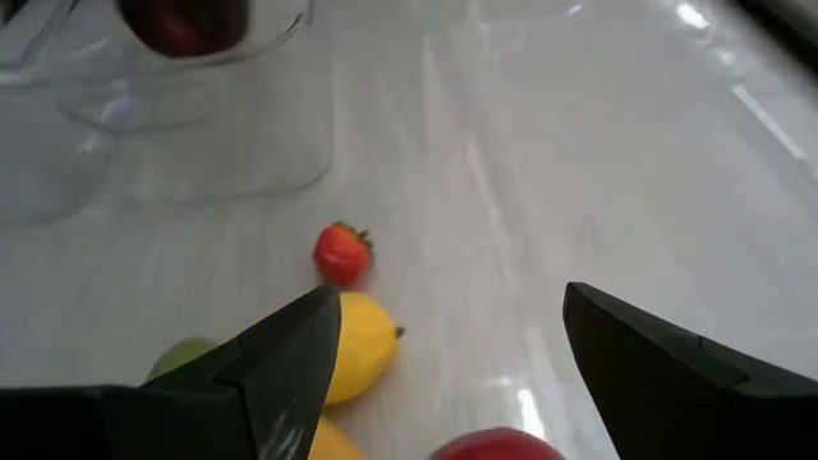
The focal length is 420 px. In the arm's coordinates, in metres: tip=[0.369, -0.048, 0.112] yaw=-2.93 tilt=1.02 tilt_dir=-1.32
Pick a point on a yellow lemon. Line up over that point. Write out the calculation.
Yellow lemon: pixel (371, 334)
Where the gripper would land: (448, 419)
Offset right in the picture ≈ -0.033 m
Offset up in the picture ≈ 0.026 m
Picture right, in the arm's axes = (cos(yaw), sin(yaw)) = (cos(-2.93), sin(-2.93)) = (-0.978, -0.210)
Picture up, in the arm's axes = (-sin(yaw), cos(yaw)) = (0.210, -0.978)
Move = offset right × picture right + offset up × picture up = -0.033 × (-0.978, -0.210) + 0.026 × (0.210, -0.978) = (0.038, -0.018) m
Target = tip + move = (0.369, -0.048) + (0.038, -0.018) = (0.407, -0.066) m
Distance to move = √(0.038² + (-0.018)²) = 0.042 m
Lined up before the move (within 0.02 m)? 0.042 ≥ 0.02, so no
